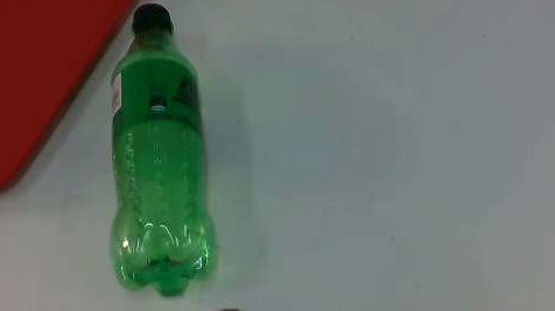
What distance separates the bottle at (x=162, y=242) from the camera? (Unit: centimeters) 41.8 cm.
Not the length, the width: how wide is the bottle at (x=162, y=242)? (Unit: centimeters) 5.7 cm.
